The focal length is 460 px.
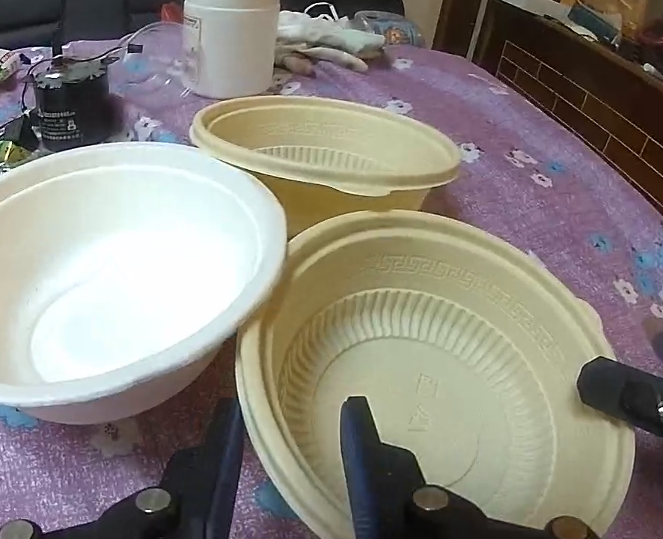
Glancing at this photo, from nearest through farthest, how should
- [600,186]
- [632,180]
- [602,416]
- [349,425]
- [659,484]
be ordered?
[349,425], [602,416], [659,484], [600,186], [632,180]

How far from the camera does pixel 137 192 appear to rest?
0.647 feet

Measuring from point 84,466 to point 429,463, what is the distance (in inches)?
5.05

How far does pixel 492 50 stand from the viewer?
1252 millimetres

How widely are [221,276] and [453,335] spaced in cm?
10.4

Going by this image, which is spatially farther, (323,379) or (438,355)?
(438,355)

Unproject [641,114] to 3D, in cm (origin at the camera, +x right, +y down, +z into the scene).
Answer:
(66.5, -33.5, 77.8)

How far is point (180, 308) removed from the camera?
18.1 cm

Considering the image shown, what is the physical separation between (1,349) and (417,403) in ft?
0.564

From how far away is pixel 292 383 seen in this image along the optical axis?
156mm

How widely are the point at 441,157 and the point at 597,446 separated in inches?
6.71

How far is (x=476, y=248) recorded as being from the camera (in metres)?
0.194

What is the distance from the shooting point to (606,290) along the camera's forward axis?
262 millimetres

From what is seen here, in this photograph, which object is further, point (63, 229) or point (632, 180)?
point (632, 180)

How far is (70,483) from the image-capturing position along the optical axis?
0.131 metres

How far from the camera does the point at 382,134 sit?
28.9 centimetres

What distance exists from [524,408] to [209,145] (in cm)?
18.2

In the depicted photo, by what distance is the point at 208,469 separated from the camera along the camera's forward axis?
87 millimetres

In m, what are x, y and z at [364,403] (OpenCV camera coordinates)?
(0.009, 0.034, 0.113)

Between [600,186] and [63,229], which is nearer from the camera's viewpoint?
[63,229]

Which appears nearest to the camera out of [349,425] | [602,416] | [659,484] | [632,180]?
[349,425]

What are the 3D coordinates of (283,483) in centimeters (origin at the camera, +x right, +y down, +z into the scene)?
(-1.1, 5.1, 10.0)

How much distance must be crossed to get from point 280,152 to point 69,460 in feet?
0.689
